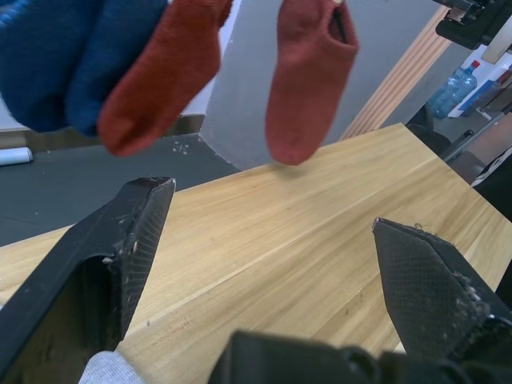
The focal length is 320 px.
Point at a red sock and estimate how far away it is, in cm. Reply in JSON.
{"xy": [317, 39], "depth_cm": 27.8}
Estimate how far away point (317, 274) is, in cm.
31.3
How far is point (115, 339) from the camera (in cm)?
7.1
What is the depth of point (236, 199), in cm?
35.6
